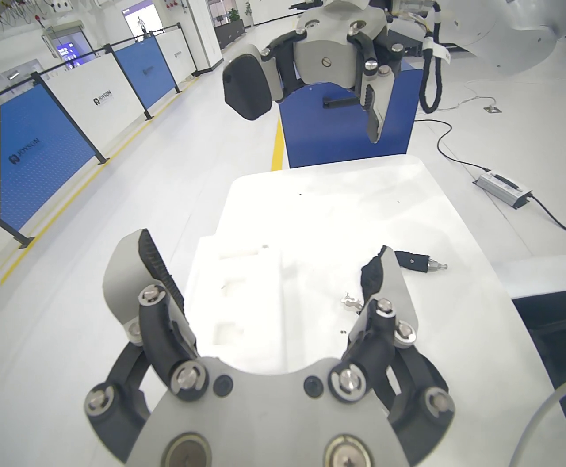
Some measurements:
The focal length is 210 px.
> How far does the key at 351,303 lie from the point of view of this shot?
approximately 0.39m
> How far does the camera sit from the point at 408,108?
approximately 0.59m
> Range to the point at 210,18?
approximately 4.74m
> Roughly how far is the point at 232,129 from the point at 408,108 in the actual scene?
approximately 2.38m
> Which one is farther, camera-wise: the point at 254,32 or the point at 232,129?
the point at 254,32
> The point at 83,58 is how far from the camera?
approximately 2.67m
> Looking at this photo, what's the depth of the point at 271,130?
approximately 2.34m
